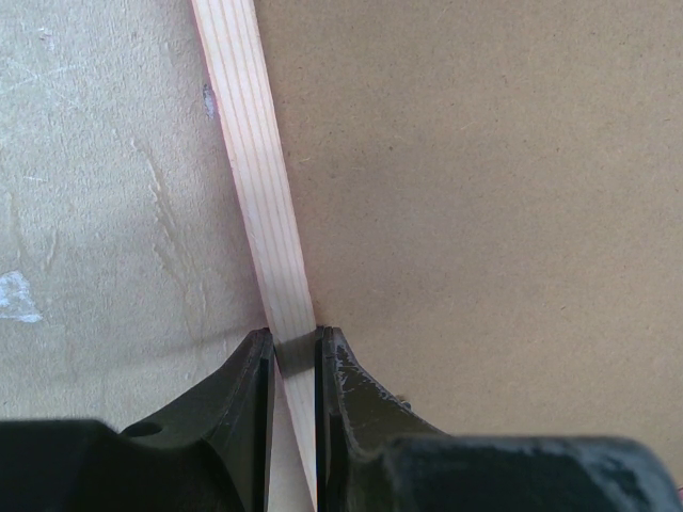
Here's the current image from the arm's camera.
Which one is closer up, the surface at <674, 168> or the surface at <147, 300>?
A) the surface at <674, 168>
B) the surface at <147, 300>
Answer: B
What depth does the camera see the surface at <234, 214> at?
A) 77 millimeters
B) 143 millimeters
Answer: B
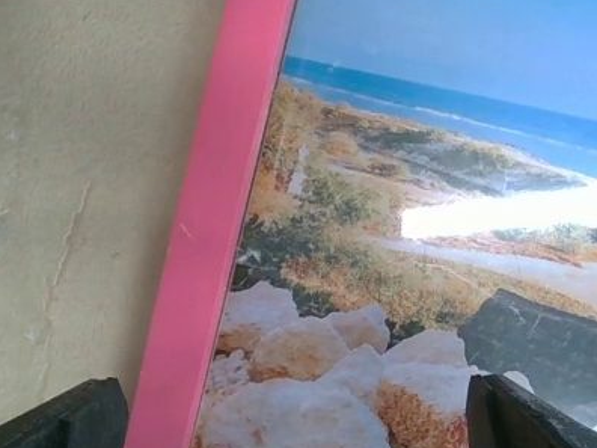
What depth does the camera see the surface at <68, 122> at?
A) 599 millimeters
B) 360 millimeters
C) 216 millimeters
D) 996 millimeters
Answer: C
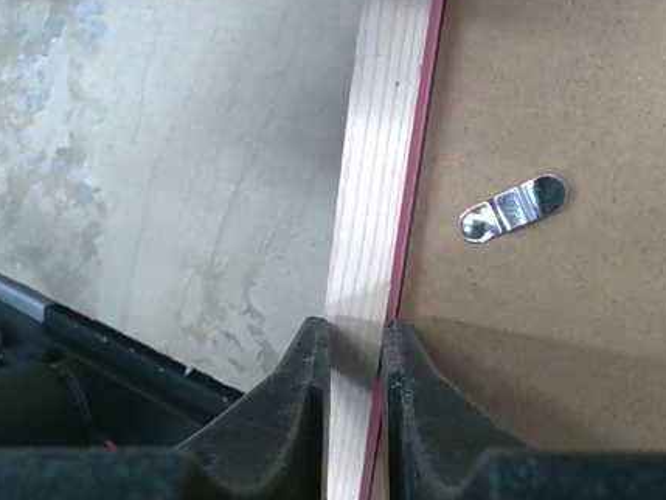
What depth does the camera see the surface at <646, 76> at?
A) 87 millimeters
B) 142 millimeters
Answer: B
